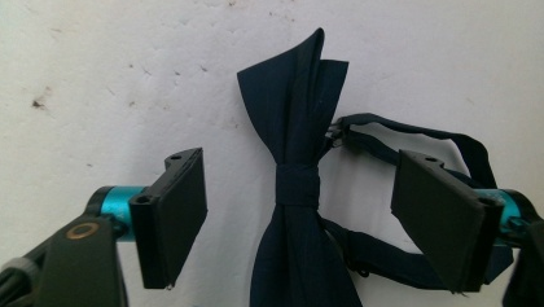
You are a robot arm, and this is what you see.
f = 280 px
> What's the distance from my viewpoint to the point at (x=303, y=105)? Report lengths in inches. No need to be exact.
About 4 inches from the camera.
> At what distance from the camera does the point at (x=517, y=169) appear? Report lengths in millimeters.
Depth: 135 millimeters.
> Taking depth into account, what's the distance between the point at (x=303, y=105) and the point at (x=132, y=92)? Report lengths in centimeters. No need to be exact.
About 9 centimeters apart.
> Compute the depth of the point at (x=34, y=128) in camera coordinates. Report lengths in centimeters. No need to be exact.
14 centimeters from the camera.
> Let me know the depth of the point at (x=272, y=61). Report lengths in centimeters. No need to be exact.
That's 12 centimeters.
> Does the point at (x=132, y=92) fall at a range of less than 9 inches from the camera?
Yep
